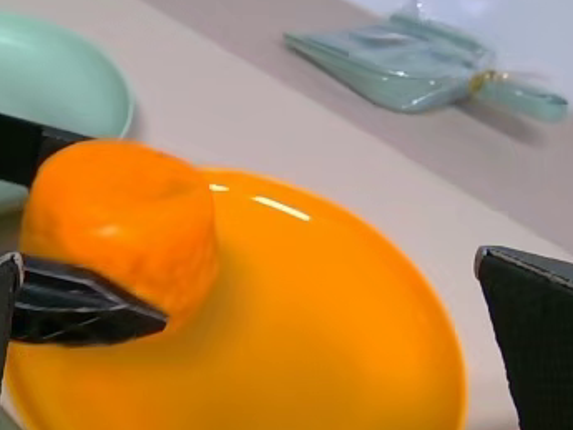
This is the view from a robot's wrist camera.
From the look of it, the spot at (213, 53) is 52 cm from the camera.
The scene depth at the spot at (352, 372) is 29 cm.
The camera sees the spot at (560, 374) at a depth of 8 cm.
